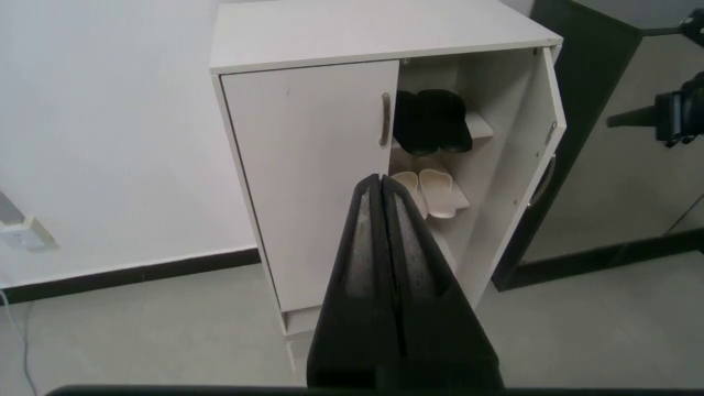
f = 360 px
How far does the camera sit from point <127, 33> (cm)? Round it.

74 cm

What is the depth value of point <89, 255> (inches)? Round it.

45 in

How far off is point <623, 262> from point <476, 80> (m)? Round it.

1.00 m

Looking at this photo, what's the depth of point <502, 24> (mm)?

651 mm

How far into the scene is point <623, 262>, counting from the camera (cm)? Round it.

133 cm

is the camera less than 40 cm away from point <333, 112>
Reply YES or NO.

NO

